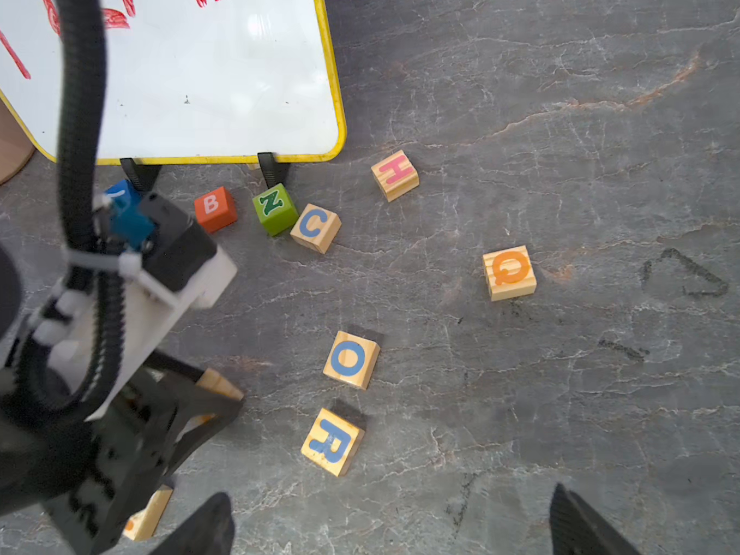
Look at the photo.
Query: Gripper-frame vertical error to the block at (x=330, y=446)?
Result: 8.8 cm down
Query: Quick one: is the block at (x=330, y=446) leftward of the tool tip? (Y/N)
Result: Y
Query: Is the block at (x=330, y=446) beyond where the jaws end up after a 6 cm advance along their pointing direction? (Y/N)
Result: Y
